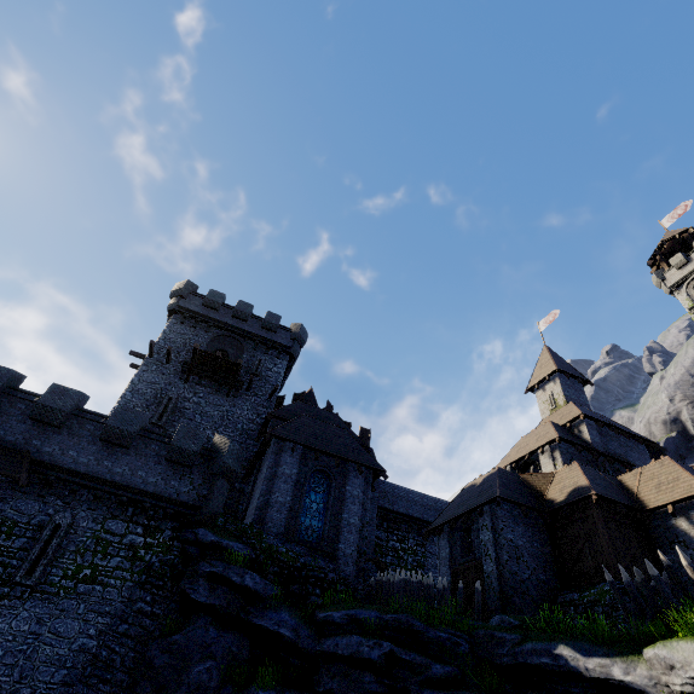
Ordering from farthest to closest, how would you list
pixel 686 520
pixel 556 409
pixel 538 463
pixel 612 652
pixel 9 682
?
pixel 556 409 > pixel 538 463 > pixel 686 520 > pixel 9 682 > pixel 612 652

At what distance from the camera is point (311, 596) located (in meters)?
16.3

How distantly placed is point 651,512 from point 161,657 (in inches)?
888

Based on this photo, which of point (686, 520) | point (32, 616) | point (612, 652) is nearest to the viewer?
point (612, 652)

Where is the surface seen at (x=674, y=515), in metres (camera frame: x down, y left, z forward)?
(7.72, -14.78, 17.97)

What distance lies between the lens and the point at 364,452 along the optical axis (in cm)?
2300

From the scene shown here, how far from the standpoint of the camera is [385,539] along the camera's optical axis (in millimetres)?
32895

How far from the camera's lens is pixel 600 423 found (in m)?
28.7

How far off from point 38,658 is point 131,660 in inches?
118

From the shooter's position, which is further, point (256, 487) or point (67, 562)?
point (256, 487)

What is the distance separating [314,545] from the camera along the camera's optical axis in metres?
18.1

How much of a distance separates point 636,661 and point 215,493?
15.6 metres

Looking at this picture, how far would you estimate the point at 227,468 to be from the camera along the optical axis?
18.5 m

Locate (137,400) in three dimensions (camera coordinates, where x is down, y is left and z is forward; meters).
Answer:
(3.64, 13.96, 24.93)

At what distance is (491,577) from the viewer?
61.7ft

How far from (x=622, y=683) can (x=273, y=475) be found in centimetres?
1468

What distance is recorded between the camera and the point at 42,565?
1387cm

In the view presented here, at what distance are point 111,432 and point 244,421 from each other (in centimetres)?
1064

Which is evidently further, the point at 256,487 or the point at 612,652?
the point at 256,487

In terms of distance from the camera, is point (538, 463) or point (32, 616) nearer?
point (32, 616)

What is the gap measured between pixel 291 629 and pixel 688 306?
2124 inches

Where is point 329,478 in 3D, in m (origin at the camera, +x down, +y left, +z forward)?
(7.34, 1.03, 21.19)

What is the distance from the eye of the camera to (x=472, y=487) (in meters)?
24.8
